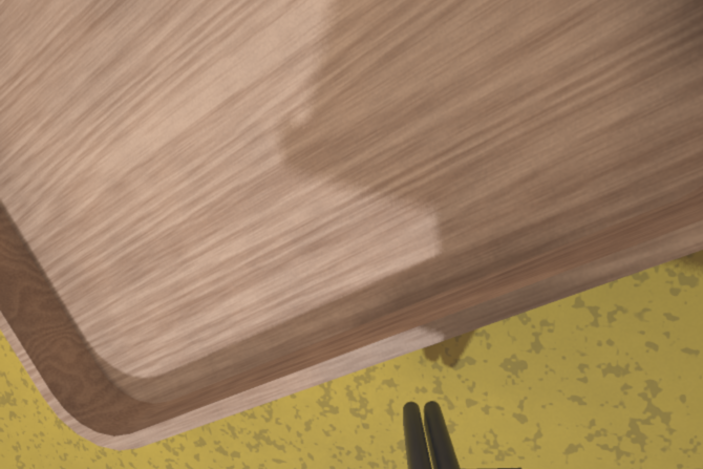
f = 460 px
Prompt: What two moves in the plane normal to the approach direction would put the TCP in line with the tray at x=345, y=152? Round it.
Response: 2cm left, then 8cm up.

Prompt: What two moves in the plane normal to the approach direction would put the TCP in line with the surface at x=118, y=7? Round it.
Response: 10cm left, then 12cm up.

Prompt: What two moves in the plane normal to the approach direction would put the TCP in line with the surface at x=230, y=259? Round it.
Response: 6cm left, then 4cm up.

